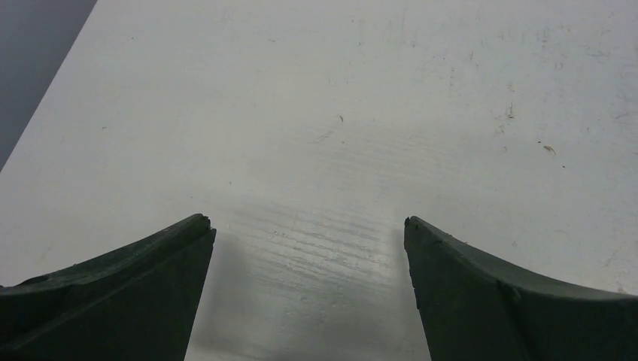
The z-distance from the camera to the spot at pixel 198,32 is 22.5 cm.
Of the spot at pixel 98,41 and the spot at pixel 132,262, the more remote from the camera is the spot at pixel 98,41.
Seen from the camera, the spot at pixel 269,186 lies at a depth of 18.4 cm.
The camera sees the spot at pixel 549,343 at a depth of 5.6 cm.
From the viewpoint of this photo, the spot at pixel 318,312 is 16.1 cm away.
